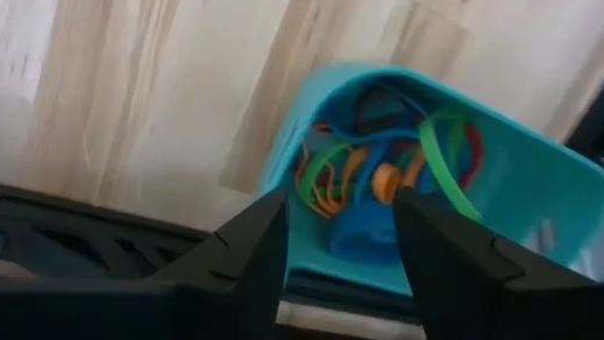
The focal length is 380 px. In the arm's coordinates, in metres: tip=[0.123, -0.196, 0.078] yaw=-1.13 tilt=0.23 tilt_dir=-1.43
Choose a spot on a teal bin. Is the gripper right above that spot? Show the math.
Teal bin: pixel (518, 172)
Spot straight below the gripper: (294, 106)
Gap right in the picture ≈ 0.119 m
Gap up in the picture ≈ -0.042 m
Picture right, in the arm's axes = (cos(yaw), sin(yaw)) = (cos(-1.13), sin(-1.13)) = (0.427, -0.904)
Picture up, in the arm's axes = (-sin(yaw), cos(yaw)) = (0.904, 0.427)
Move = gap right × picture right + gap up × picture up = 0.119 × (0.427, -0.904) + (-0.042) × (0.904, 0.427) = (0.013, -0.126) m
Target = tip + move = (0.123, -0.196) + (0.013, -0.126) = (0.136, -0.322) m
Distance to move = √(0.013² + (-0.126)²) = 0.127 m
Lined up (within 0.02 m)? 0.127 ≥ 0.02, so no
